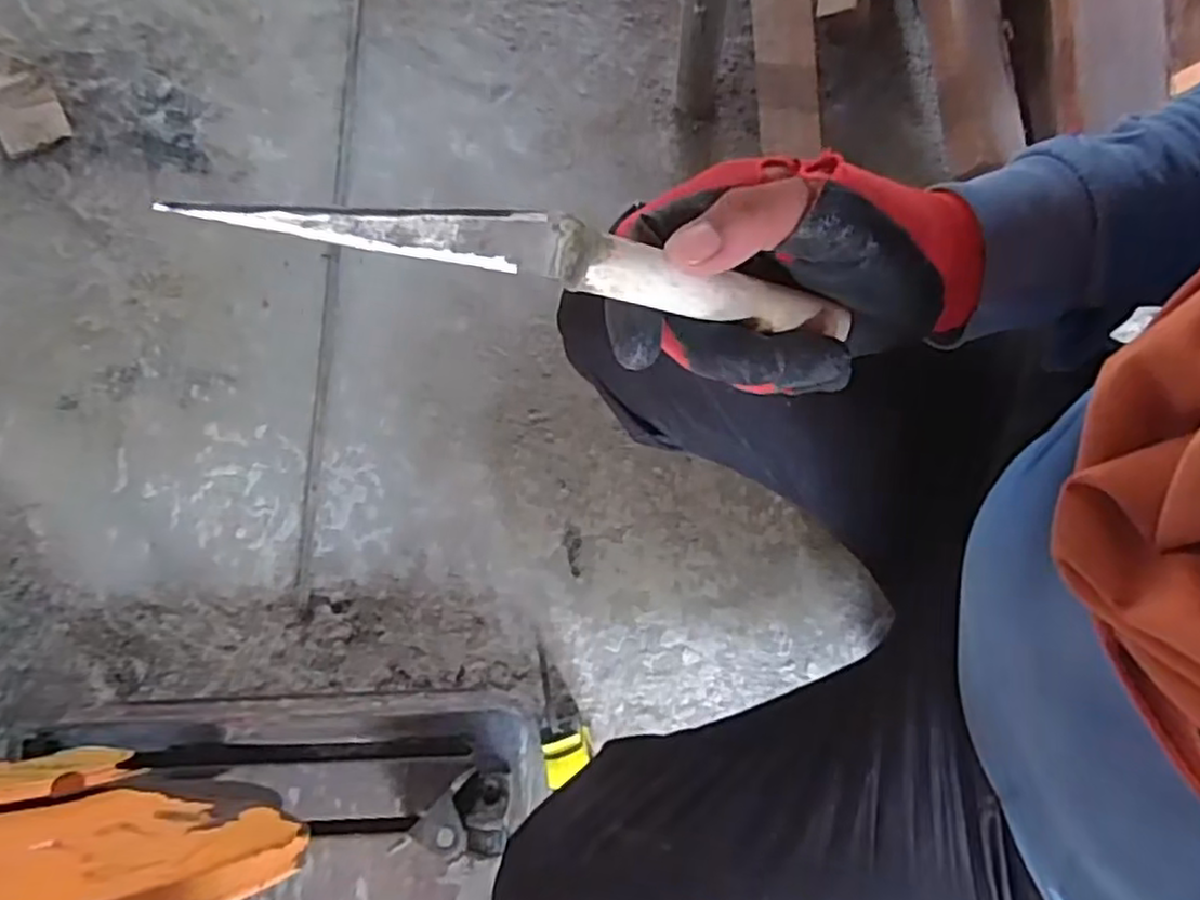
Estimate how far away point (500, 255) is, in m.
0.247
